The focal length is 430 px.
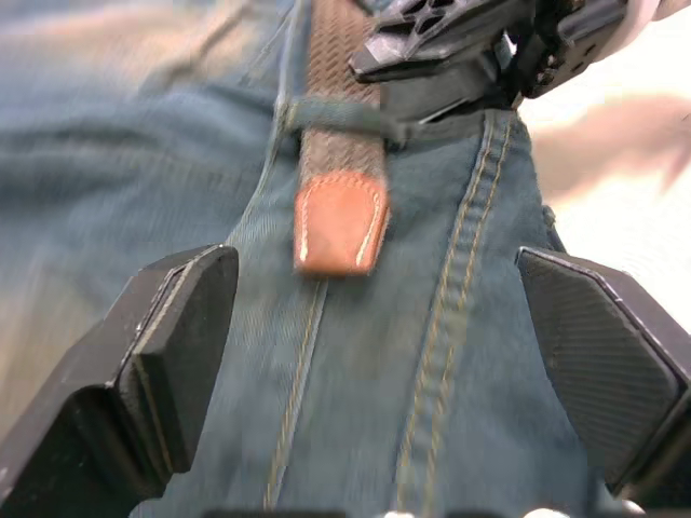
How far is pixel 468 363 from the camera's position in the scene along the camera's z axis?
16.2cm

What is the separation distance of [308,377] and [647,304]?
11.3 cm

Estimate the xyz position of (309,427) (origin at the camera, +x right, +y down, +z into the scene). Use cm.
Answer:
(-1.2, 5.9, 14.7)

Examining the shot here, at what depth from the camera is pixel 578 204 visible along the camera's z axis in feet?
0.766

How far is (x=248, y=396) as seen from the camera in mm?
152

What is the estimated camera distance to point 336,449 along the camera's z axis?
0.473 ft

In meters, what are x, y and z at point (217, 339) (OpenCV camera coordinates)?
(-0.026, 0.017, 0.088)

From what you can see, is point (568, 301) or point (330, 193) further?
point (330, 193)

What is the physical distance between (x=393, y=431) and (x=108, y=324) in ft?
0.365

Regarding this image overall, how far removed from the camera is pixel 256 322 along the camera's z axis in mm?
168

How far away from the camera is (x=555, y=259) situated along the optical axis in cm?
9.1

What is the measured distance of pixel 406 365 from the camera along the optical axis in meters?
0.162

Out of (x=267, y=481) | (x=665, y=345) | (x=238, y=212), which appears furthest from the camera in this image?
(x=238, y=212)

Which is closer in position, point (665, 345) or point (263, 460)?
point (665, 345)

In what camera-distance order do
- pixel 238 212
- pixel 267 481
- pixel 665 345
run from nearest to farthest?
pixel 665 345, pixel 267 481, pixel 238 212

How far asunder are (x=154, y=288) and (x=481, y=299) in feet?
0.445

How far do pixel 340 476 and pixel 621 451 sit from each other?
93mm

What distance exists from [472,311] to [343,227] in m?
0.063

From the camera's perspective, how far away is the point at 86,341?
0.206 ft

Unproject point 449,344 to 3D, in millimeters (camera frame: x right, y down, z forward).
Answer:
(41, 34, 166)

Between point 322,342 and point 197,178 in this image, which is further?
point 197,178

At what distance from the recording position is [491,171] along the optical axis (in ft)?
0.669

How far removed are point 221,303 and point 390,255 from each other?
0.107 m
